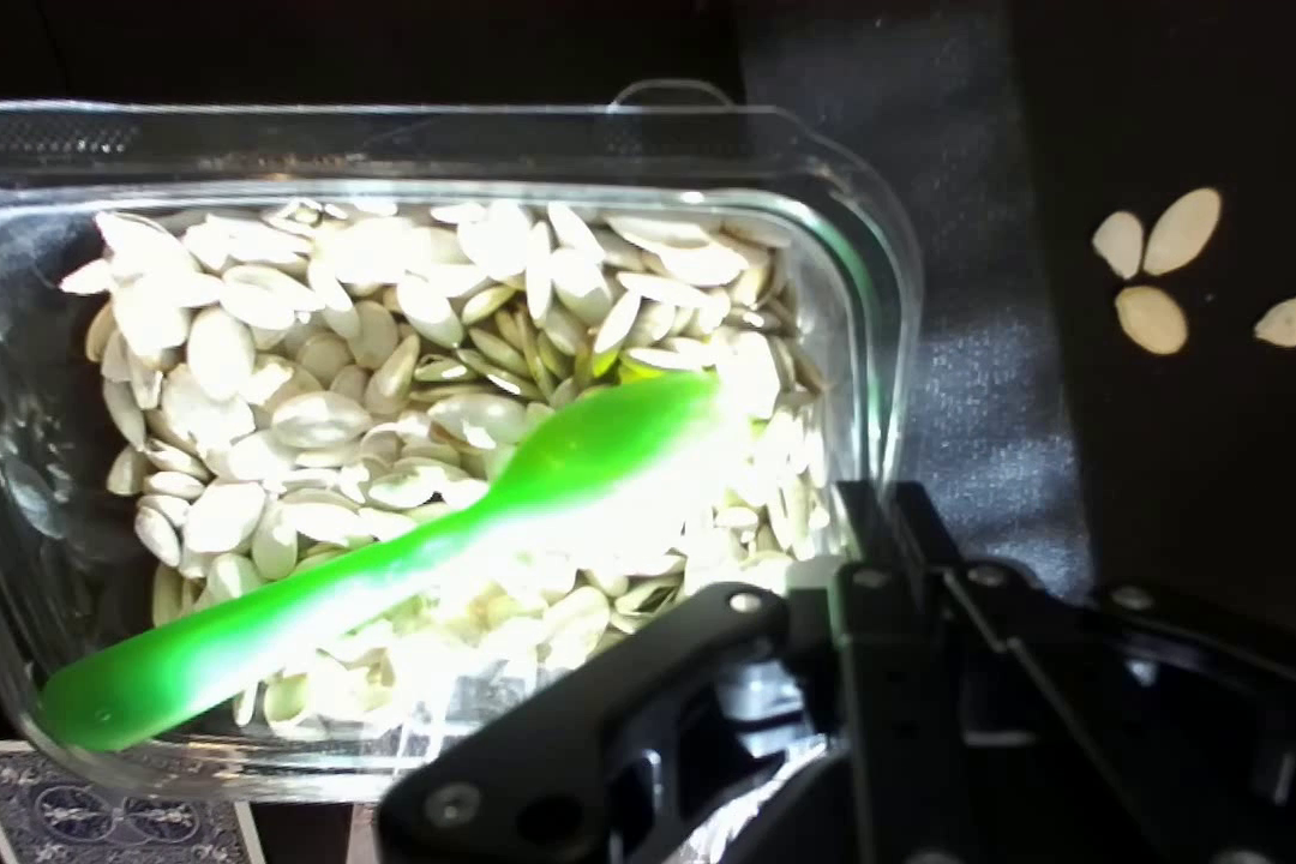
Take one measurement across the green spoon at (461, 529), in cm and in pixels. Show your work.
Real span: about 15.0 cm
Opposite edges: (40, 701), (738, 417)
Apparent span = sqrt((738 - 40)^2 + (701 - 417)^2) = 754 px
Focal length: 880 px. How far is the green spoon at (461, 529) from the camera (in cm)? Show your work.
Distance = focal length * real span / apparent span = 880 * 15.0 / 754 = 17.5 cm
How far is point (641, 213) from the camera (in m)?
0.165
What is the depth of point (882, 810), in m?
0.075
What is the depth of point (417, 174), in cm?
16.1
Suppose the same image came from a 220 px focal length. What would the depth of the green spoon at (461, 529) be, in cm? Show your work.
Distance = focal length * real span / apparent span = 220 * 15.0 / 754 = 4.4 cm
